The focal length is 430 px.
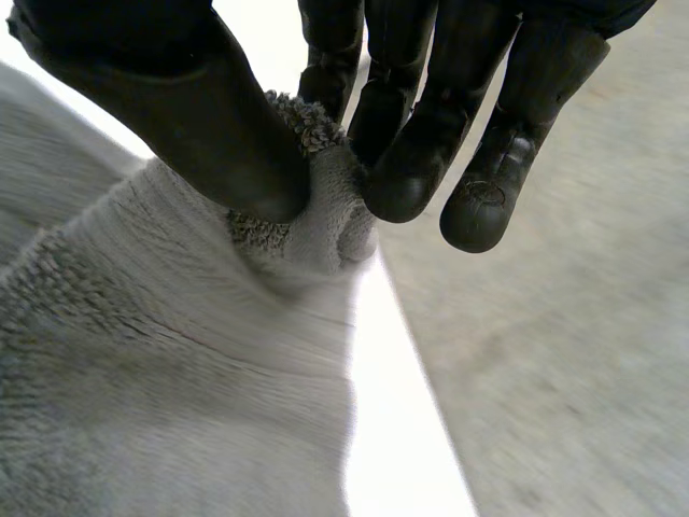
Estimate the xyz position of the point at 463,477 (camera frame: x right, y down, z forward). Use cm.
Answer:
(16.6, 30.2, 57.0)

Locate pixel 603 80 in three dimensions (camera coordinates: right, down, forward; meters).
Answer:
(0.387, -0.257, 0.618)

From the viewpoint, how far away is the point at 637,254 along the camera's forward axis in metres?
0.542

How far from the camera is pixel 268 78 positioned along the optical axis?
2.198ft

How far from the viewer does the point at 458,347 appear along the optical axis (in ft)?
2.044

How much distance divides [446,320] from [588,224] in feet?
0.780

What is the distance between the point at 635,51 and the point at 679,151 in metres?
0.170

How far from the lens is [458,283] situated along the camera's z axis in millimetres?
648

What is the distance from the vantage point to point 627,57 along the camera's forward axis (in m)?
0.610

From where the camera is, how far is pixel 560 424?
0.536m

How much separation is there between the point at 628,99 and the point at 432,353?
0.459m

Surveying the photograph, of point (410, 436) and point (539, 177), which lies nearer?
point (410, 436)

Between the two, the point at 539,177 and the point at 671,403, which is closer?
the point at 671,403

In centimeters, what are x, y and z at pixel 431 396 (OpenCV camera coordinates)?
(13.0, 20.4, 60.9)

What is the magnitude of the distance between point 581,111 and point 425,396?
1.560 ft

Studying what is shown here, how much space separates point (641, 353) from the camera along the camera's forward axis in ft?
1.686

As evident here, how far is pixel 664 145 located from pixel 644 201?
0.267 feet

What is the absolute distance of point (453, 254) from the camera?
66.3 cm

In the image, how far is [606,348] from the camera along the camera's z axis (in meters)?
0.533

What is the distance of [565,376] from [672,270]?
184 millimetres
